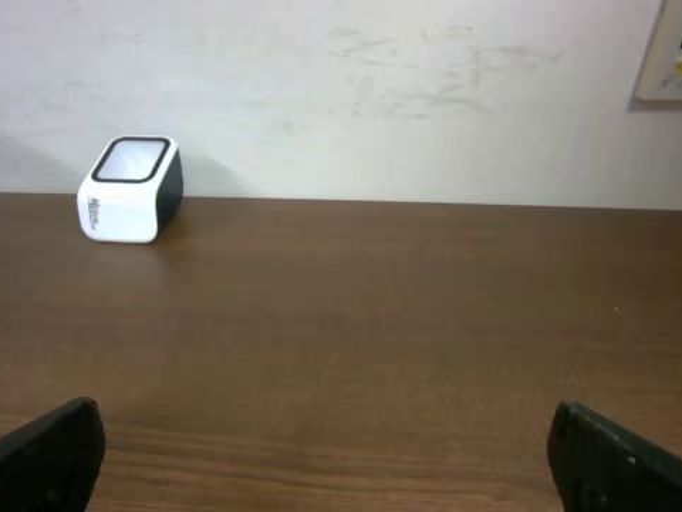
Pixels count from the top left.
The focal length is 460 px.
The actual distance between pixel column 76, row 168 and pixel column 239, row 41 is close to 29.2 cm.
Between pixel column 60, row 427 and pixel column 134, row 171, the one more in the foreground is pixel column 60, row 427.
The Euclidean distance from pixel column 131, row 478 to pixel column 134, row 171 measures 35.2 cm.
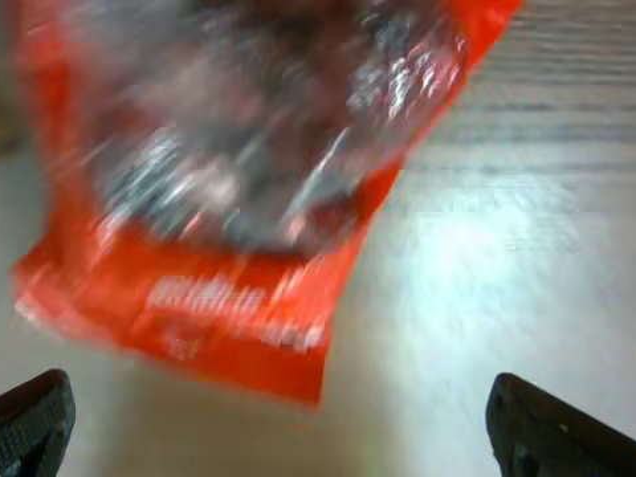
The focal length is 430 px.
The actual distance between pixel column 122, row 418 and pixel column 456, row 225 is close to 18.3 cm.
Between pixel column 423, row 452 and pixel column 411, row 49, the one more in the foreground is pixel column 411, row 49.
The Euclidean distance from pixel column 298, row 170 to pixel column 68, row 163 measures 7.3 cm.
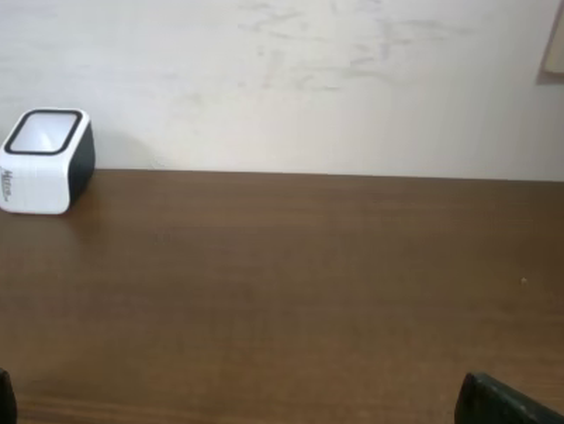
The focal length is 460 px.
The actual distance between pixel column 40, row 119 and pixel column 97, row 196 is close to 11.5 cm.
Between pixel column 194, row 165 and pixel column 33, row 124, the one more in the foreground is pixel column 33, row 124.
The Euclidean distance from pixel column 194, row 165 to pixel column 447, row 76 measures 34.1 cm.
